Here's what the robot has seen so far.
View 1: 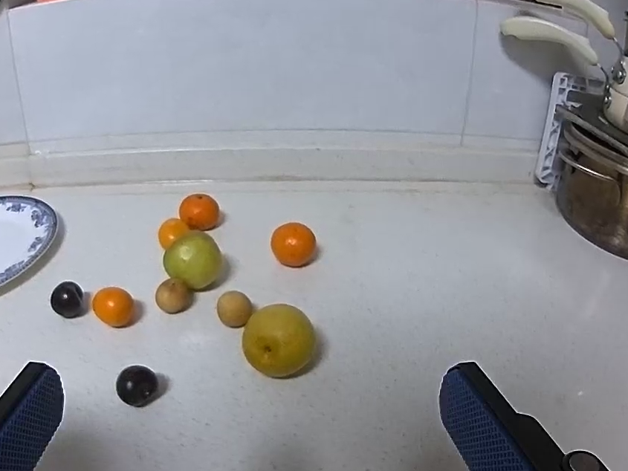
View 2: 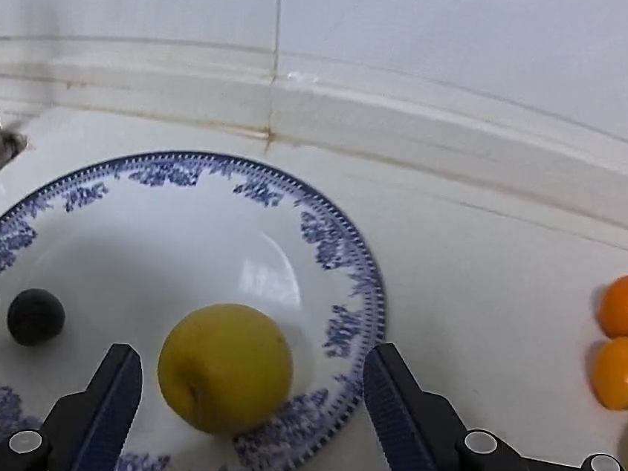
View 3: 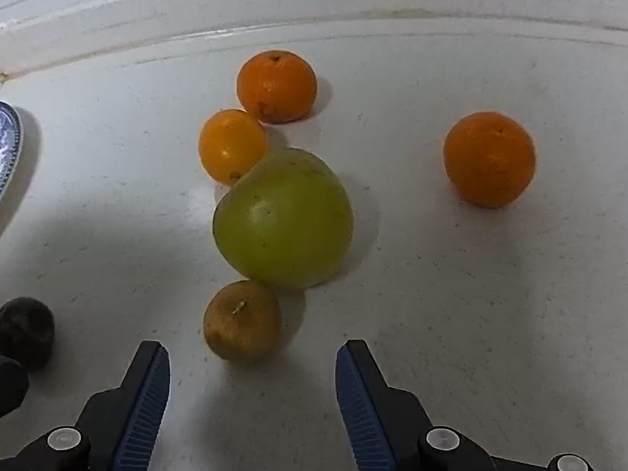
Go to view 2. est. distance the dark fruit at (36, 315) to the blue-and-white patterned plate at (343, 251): 15 cm
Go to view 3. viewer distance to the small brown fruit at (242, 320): 14 cm
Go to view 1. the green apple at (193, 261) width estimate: 5 cm
